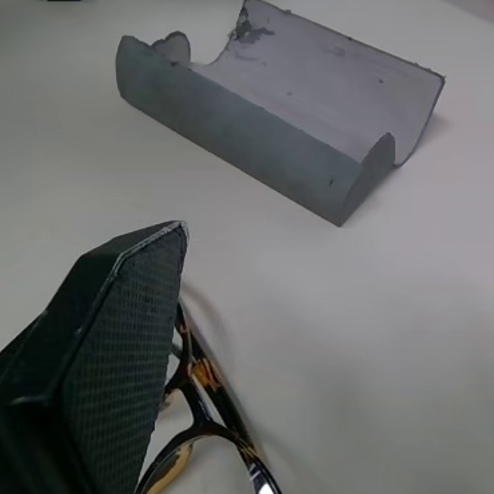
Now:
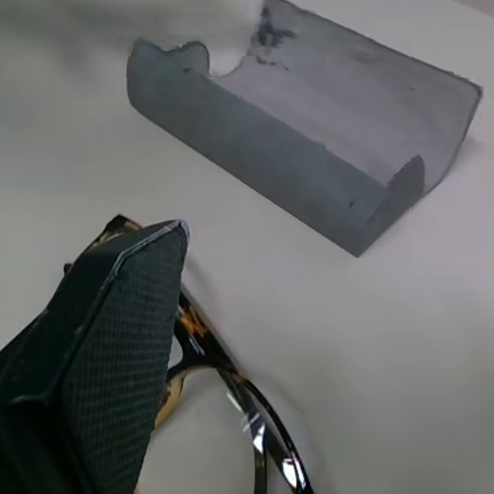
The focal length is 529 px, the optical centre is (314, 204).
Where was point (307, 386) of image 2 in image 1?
[318, 453]
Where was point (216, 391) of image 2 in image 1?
[224, 453]
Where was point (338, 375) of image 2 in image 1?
[350, 443]
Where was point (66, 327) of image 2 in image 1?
on the gripper
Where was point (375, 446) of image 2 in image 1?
out of view
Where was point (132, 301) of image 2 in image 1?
on the gripper
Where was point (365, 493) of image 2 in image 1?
out of view
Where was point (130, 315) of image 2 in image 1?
on the gripper
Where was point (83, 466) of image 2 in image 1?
on the gripper
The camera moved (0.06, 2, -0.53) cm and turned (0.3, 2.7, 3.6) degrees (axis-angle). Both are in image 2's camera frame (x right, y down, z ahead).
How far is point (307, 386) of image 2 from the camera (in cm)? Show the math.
Same point in image 1: (318, 453)
Lens distortion: small
With the camera's turn undone = (318, 453) rotated by (-0.3, -2.7, -3.6) degrees = (309, 456)
Shift in y = 456 − 386 = 70 px
Pixels from centre = 456 − 204 = 252 px
Depth = (focal length × move down − pixels from centre × move ahead) / shift = (529 × 2 − 252 × (-0.53)) / 70 = (1058 − (-133.56)) / 70 = 1191.56 / 70 = 17.0 cm
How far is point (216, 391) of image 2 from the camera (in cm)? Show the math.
Same point in image 1: (224, 453)
Lens distortion: small
With the camera's turn undone = (224, 453) rotated by (-0.3, -2.7, -3.6) degrees = (214, 465)
Shift in y = 465 − 391 = 74 px
Pixels from centre = 465 − 204 = 261 px
Depth = (focal length × move down − pixels from centre × move ahead) / shift = (529 × 2 − 261 × (-0.53)) / 74 = (1058 − (-138.33)) / 74 = 1196.33 / 74 = 16.2 cm
